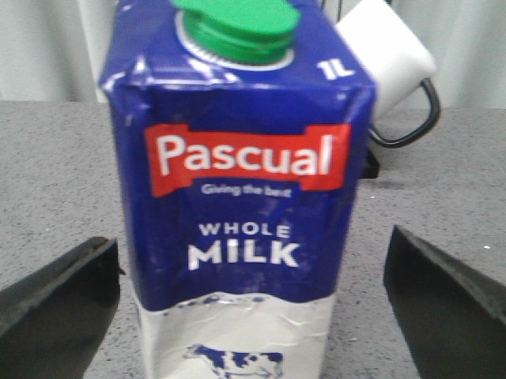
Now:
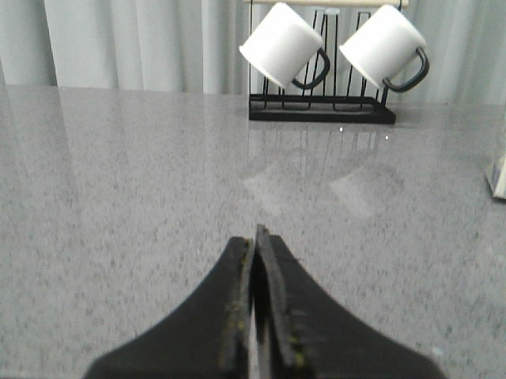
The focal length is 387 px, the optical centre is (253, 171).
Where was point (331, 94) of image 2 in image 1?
hidden
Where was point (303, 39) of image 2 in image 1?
hidden
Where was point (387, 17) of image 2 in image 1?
[377, 30]
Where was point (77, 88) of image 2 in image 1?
out of view
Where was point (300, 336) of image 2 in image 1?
on the gripper
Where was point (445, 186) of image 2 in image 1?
out of view
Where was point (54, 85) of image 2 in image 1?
out of view
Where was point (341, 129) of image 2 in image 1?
hidden
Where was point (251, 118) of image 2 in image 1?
hidden
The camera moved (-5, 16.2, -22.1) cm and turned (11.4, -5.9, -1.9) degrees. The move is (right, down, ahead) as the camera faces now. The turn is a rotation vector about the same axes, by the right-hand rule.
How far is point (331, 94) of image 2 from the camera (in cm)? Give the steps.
Same point in image 1: hidden, so can't triangulate
Depth by eye ≈ 73.0 cm
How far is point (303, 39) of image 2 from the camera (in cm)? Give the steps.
Same point in image 1: hidden, so can't triangulate
Depth by eye ≈ 51.5 cm
